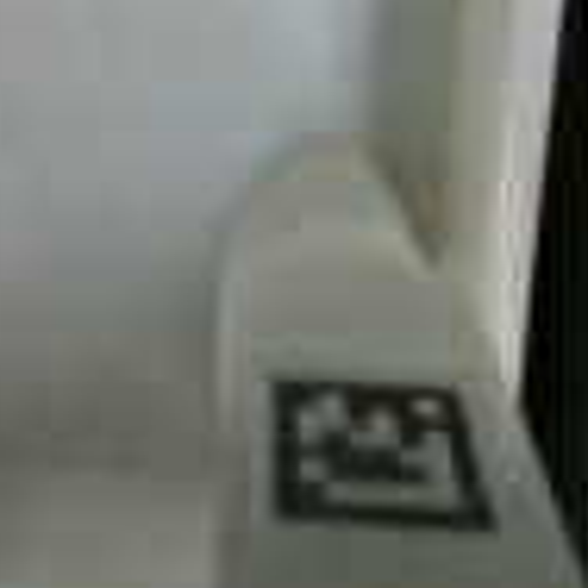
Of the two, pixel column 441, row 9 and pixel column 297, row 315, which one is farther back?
pixel column 441, row 9
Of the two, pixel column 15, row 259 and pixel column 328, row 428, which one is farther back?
pixel column 15, row 259
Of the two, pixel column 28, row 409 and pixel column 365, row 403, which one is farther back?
pixel column 28, row 409
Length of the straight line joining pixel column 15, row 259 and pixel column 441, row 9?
approx. 7.1 centimetres
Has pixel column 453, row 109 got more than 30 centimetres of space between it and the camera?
no
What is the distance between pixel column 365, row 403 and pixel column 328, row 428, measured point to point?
approx. 0.6 centimetres
